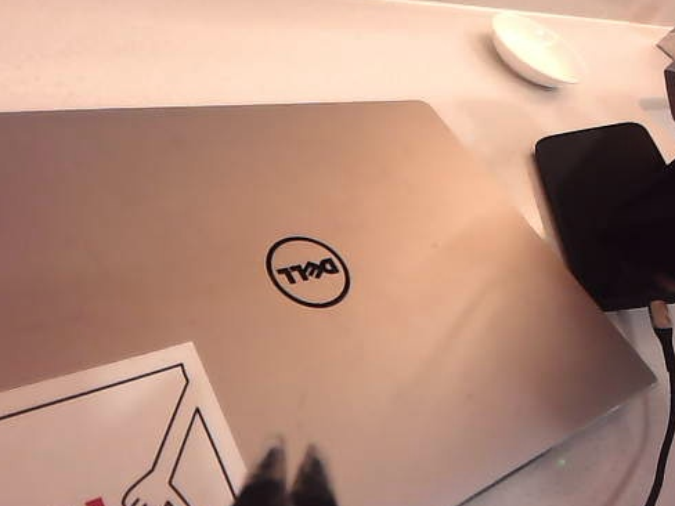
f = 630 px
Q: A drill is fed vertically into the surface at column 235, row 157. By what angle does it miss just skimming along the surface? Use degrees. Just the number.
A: 89
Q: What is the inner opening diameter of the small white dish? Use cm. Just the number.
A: 9
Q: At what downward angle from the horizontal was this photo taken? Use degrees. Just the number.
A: 44
